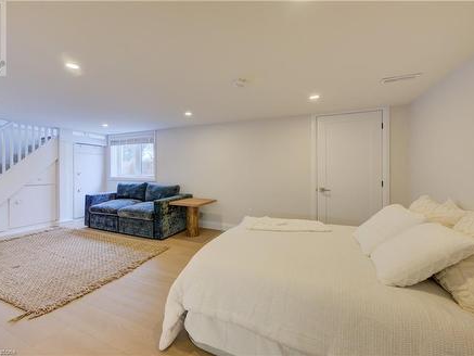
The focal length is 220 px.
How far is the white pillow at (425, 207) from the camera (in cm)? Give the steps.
Edges: (414, 200), (432, 212)
Actual size ≈ 20.7 cm
Size in the image = sqrt((432 - 414)^2 + (212 - 200)^2) = 22 px
Depth = focal length * actual size / size in the image = 220 * 20.7 / 22 = 207.0 cm
